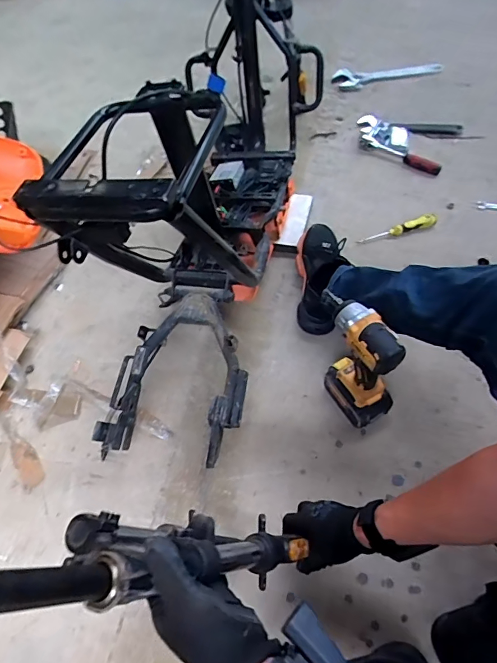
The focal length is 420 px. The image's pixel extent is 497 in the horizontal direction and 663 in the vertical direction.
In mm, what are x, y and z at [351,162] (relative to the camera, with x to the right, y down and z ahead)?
(308, -502, 1253)

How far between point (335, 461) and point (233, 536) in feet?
0.75

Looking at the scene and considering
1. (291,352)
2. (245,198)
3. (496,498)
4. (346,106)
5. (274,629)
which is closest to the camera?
(496,498)

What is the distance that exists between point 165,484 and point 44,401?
0.33 metres

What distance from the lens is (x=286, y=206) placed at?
1.10 m

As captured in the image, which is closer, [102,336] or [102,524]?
[102,524]

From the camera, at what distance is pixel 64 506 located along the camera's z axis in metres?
0.79

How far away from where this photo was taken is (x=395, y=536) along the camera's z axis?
0.51 m

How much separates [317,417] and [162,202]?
0.54 m

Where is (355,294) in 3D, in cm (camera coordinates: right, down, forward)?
(19.9, -6.9, 78.2)

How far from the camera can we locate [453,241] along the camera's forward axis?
1.02 meters

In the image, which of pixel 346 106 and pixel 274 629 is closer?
pixel 274 629

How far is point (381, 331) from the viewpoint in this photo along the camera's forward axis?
62.5 cm

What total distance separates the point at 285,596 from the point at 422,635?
8.36 inches

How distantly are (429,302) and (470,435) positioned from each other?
0.975 feet

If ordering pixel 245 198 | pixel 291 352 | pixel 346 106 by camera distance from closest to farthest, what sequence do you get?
pixel 291 352 → pixel 245 198 → pixel 346 106

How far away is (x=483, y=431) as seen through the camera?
78.8 cm

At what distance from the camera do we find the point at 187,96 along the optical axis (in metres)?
0.63

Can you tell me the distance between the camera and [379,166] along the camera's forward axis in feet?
3.99

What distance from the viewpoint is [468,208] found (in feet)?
3.53

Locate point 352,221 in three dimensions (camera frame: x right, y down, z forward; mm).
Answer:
(275, -292, 1114)

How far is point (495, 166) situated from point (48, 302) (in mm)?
1272

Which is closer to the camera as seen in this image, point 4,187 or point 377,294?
point 377,294
